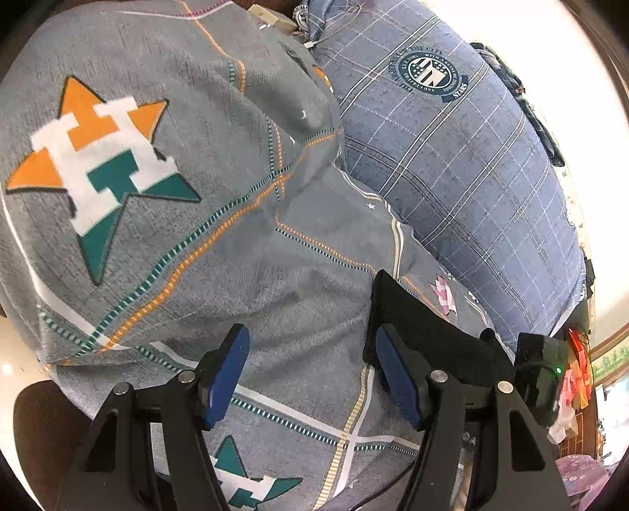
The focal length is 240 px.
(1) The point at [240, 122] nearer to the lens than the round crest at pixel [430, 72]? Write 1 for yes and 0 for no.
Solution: 1
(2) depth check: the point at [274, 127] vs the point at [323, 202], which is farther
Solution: the point at [323, 202]
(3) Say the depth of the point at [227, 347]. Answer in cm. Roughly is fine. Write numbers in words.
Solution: nine centimetres
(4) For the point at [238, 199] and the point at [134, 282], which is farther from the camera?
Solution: the point at [238, 199]
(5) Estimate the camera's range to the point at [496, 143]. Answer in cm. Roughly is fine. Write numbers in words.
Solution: thirty-eight centimetres
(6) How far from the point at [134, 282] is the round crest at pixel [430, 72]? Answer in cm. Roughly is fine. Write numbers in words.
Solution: fifty-six centimetres
